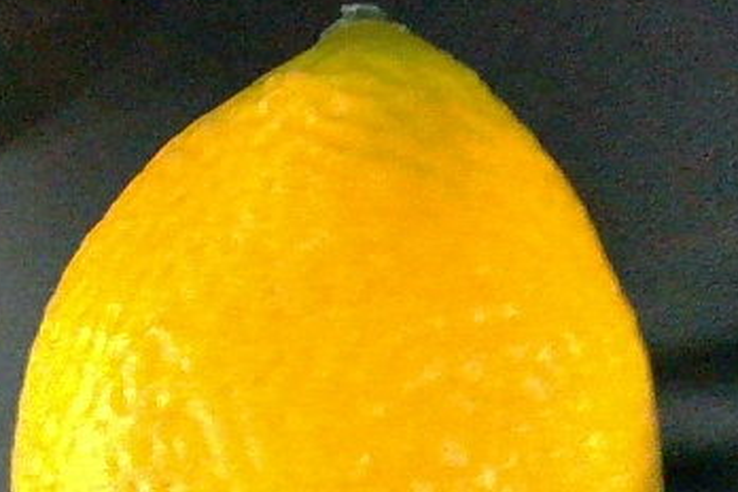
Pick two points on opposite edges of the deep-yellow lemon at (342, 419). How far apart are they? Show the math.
True size ≈ 5.6 cm
Endpoints: (18, 419), (656, 419)
Size in the image = 656 - 18 = 638 px
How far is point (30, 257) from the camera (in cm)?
12.4
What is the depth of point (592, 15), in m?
0.105
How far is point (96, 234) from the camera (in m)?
0.076
